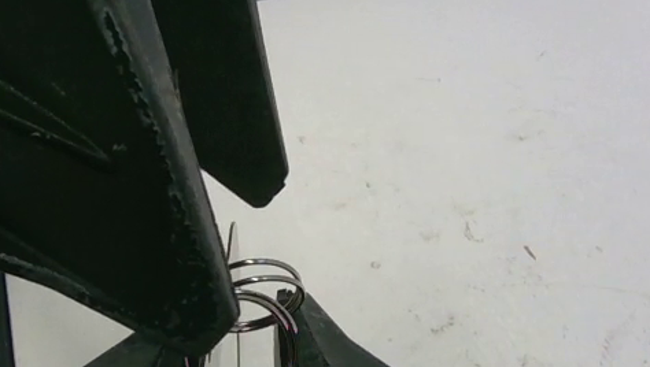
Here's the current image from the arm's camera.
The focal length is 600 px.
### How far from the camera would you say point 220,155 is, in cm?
roughly 15.3 centimeters

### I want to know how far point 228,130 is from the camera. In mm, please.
roughly 151 millimeters

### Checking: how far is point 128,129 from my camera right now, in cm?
roughly 7.7 centimeters

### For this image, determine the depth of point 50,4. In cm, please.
roughly 7.1 centimeters

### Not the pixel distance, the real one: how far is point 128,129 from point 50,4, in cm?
roughly 1.8 centimeters

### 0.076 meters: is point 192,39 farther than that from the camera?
yes

